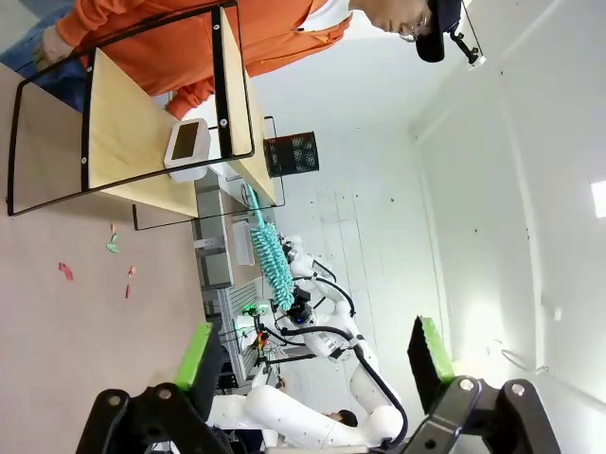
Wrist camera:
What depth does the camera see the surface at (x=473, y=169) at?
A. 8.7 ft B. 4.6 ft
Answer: A
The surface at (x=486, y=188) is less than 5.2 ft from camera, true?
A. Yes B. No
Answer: B
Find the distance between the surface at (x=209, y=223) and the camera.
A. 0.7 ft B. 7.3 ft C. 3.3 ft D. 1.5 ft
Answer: B
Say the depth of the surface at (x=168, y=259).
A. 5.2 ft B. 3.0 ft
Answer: B
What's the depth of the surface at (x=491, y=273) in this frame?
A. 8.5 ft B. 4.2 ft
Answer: A
